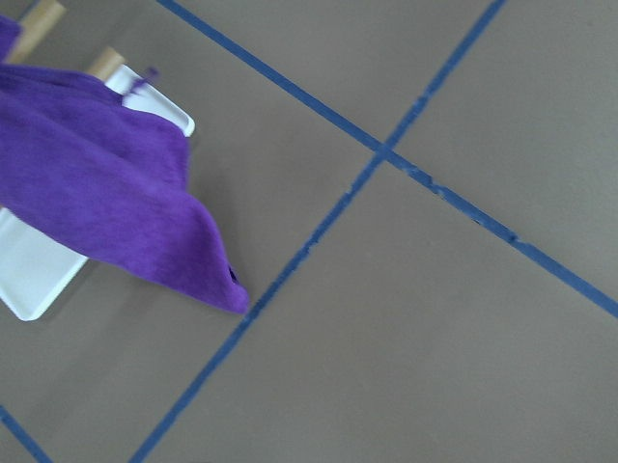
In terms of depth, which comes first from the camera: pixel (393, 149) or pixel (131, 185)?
pixel (131, 185)
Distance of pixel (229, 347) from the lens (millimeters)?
381
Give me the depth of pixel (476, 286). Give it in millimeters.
355
